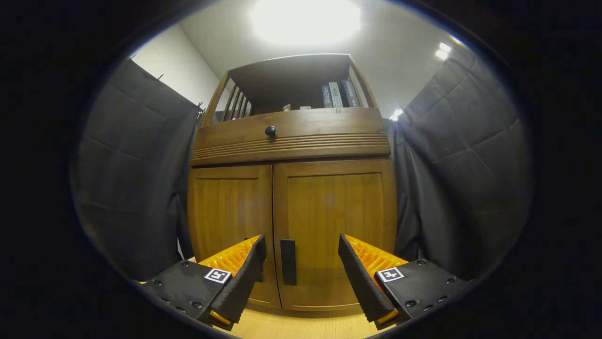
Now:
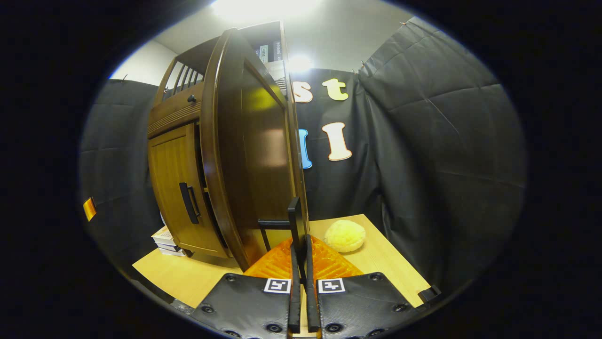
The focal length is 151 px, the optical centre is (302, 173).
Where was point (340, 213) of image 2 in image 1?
hidden
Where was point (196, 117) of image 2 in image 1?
[276, 158]
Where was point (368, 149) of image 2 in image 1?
[409, 201]
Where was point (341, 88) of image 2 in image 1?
hidden
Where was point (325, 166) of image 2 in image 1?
hidden
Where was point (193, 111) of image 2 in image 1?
[271, 149]
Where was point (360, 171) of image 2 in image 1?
[399, 221]
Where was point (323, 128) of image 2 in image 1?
hidden
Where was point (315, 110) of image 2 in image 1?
hidden
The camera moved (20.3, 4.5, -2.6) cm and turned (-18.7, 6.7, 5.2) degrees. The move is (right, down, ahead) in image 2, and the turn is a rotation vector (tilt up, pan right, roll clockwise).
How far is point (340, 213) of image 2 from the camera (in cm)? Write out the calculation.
Match in image 1: hidden, so can't triangulate
Depth: about 119.8 cm
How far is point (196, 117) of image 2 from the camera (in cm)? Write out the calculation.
Match in image 1: (276, 158)
Lens distortion: too large to triangulate
Depth: about 32.7 cm
